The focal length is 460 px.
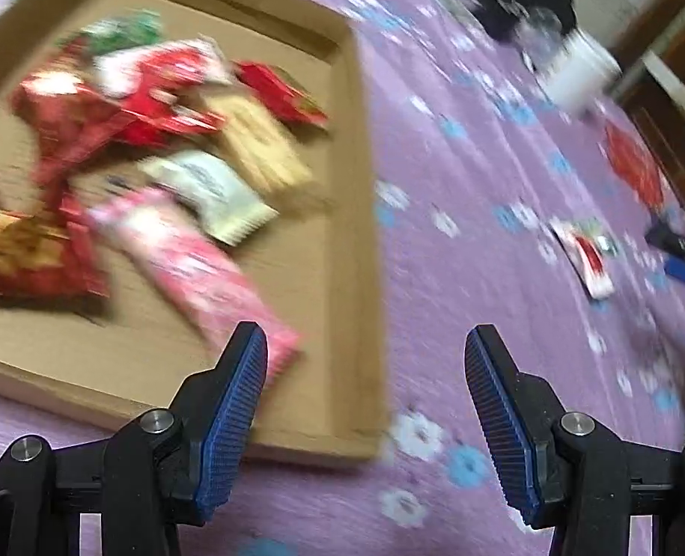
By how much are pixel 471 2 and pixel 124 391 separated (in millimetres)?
772

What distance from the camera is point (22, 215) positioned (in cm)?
12.3

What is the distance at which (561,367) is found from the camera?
269 mm

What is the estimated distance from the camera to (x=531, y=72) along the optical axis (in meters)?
0.605

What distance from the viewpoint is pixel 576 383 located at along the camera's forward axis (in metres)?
0.267

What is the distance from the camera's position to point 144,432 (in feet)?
0.248

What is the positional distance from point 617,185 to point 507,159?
0.821 ft

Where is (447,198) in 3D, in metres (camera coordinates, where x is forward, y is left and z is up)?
(0.306, -0.072, 0.054)

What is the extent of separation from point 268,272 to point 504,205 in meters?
0.216

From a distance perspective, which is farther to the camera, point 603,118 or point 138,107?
point 603,118

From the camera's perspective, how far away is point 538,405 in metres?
0.086

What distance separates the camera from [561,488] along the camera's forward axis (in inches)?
2.65

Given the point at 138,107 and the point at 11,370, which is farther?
the point at 138,107

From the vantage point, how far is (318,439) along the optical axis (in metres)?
0.135

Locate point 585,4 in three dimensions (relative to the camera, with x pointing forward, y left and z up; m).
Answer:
(1.531, -1.052, 1.156)

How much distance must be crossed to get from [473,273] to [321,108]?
5.43 inches

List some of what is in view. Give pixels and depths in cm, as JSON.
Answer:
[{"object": "pink snack packet", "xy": [202, 272], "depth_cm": 15.9}]

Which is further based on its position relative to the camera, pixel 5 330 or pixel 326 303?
pixel 326 303
